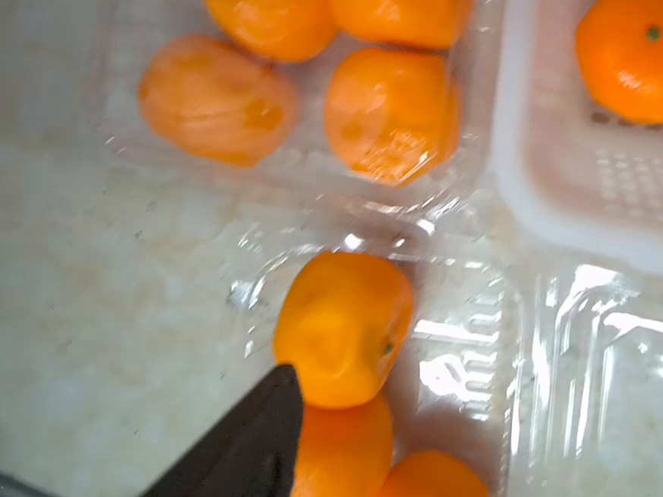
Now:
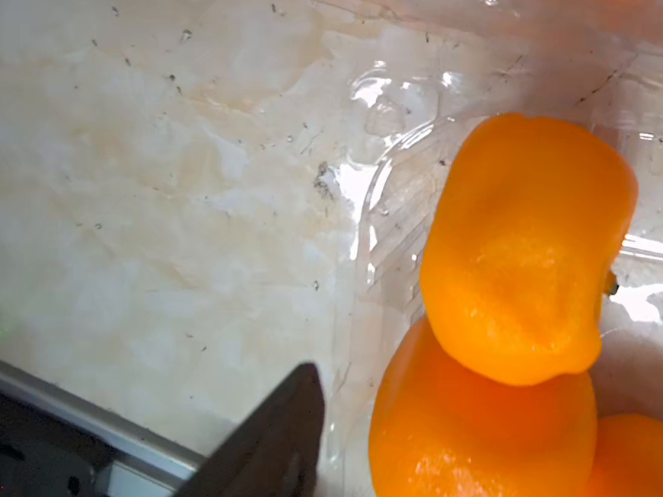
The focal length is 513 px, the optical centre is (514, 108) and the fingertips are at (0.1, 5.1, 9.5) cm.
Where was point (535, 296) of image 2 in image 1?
[327, 347]
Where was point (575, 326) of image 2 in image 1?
[348, 363]
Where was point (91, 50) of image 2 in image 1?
[85, 217]
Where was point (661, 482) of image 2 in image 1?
[432, 486]
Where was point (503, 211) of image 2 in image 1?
[316, 300]
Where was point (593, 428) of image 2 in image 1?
[387, 449]
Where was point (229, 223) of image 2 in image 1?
[165, 333]
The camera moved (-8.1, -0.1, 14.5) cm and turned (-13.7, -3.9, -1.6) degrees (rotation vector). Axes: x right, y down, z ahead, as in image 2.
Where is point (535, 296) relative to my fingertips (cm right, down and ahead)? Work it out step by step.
In image 1: (327, 347)
Lens distortion: small
Corrected for the turn = (327, 347) rotated by (13.7, 3.9, 1.6) degrees = (374, 203)
Disparity in x = 374 - 535 = -161 px
Pixels from centre = 374 - 514 = -140 px
Depth = (focal length * move right - pixels from centre * move ahead) / disparity = (513 * (-8.1) - (-140) * 14.5) / (-161) = (-4155.3 - (-2030)) / (-161) = -2125.3 / (-161) = 13.2 cm
Right of the camera ≈ 0.5 cm
Down from the camera ≈ 4.5 cm
Offset = (right, down, depth) - fingertips = (0.5, 4.5, 13.2) - (0.1, 5.1, 9.5) = (0.4, -0.6, 3.7) cm
Between the fingers? no
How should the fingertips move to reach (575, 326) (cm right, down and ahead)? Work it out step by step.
In image 1: (348, 363)
Lens distortion: small
Corrected for the turn = (348, 363) rotated by (13.7, 3.9, 1.6) degrees = (393, 217)
Disparity in x = 393 - 575 = -182 px
Pixels from centre = 393 - 514 = -121 px
Depth = (focal length * move right - pixels from centre * move ahead) / disparity = (513 * (-8.1) - (-121) * 14.5) / (-182) = (-4155.3 - (-1754.5)) / (-182) = -2400.8 / (-182) = 13.2 cm
Right of the camera ≈ 1.6 cm
Down from the camera ≈ 5.2 cm
Offset = (right, down, depth) - fingertips = (1.6, 5.2, 13.2) - (0.1, 5.1, 9.5) = (1.5, 0.1, 3.7) cm
Between the fingers? no
